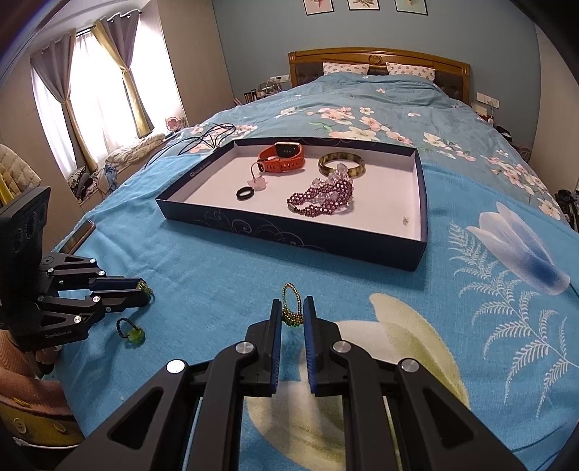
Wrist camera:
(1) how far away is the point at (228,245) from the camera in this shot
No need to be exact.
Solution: 8 inches
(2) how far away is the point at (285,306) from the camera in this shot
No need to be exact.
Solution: 6 inches
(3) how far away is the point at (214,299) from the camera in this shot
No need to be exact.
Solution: 7 inches
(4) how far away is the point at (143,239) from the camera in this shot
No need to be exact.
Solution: 9 inches
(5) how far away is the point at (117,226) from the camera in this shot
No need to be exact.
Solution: 11 inches
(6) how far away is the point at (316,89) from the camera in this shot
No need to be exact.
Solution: 51 inches
